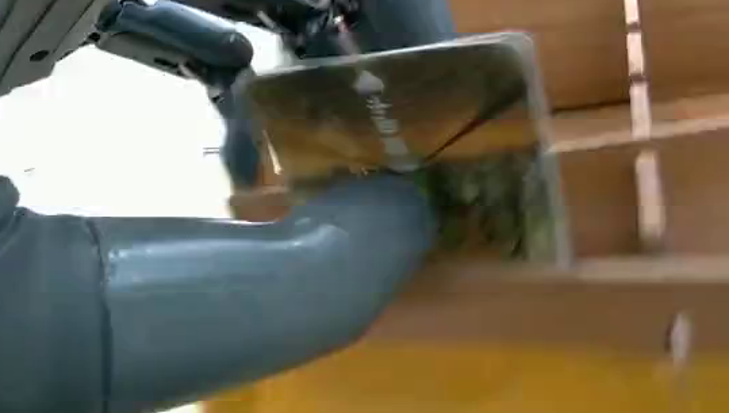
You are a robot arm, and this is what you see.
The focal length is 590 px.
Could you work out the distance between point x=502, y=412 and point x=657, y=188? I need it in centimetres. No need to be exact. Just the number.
5
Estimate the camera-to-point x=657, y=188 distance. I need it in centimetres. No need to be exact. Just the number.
11
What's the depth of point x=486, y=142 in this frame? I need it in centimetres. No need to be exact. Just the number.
11
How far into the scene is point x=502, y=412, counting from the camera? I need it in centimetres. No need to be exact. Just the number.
12
